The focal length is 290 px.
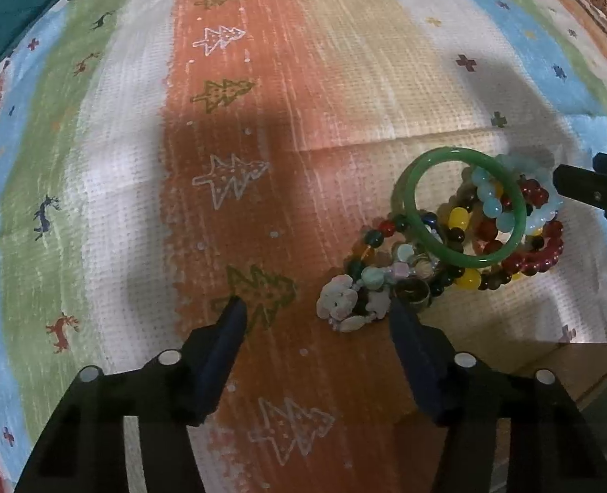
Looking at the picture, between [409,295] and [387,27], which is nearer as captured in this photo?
[409,295]

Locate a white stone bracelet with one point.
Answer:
[338,300]

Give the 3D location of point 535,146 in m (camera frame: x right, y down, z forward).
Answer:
(0.175, -0.073, 0.161)

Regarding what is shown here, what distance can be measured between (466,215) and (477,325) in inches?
2.52

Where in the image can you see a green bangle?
(412, 201)

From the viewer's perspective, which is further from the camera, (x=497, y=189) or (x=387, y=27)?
(x=387, y=27)

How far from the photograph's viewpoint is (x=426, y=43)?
0.595 feet

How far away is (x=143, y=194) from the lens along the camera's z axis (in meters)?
0.152

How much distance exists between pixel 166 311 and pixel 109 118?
0.475 feet

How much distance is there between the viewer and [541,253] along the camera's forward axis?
0.469 ft

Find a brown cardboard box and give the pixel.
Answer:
(598, 387)

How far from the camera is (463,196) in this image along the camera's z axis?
0.514ft

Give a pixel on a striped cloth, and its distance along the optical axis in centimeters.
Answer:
(359, 72), 17.4 centimeters

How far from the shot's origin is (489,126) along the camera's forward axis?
166 millimetres

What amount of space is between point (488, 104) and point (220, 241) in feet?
0.688

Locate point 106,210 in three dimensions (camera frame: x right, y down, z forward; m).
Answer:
(-0.121, -0.020, 0.150)

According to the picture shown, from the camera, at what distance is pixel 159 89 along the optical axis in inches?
6.66

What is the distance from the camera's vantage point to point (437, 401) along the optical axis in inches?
2.57

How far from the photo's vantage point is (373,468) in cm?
12.2

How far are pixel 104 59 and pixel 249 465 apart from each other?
32.4 centimetres

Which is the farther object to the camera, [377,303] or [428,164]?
[428,164]
